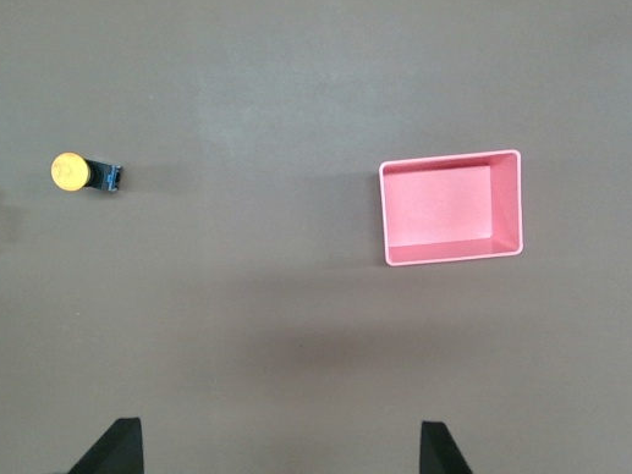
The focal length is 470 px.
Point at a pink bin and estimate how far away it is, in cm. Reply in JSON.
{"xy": [451, 209], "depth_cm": 55.3}
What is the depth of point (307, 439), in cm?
61.0
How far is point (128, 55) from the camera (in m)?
0.535
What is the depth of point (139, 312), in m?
0.587
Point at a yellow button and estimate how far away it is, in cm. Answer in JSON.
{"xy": [71, 174], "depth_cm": 48.4}
